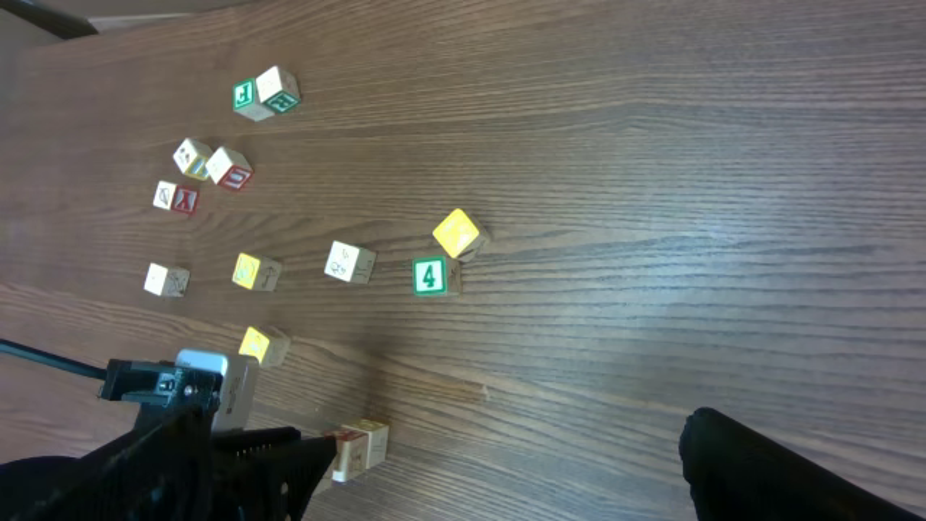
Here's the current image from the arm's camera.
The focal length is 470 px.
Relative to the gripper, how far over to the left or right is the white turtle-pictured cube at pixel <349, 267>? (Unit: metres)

left by 0.097m

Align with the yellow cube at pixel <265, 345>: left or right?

left

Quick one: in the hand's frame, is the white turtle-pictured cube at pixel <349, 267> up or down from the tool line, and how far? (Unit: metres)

down by 0.106m

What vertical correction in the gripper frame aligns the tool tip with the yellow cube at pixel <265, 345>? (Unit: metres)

down by 0.184m

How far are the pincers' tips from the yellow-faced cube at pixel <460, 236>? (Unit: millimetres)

approx. 279mm

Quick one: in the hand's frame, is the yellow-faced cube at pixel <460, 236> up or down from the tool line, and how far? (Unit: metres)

down by 0.067m

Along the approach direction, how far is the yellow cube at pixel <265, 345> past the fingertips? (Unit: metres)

approx. 0.290m

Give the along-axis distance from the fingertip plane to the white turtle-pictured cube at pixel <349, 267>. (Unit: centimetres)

approx. 29.7cm

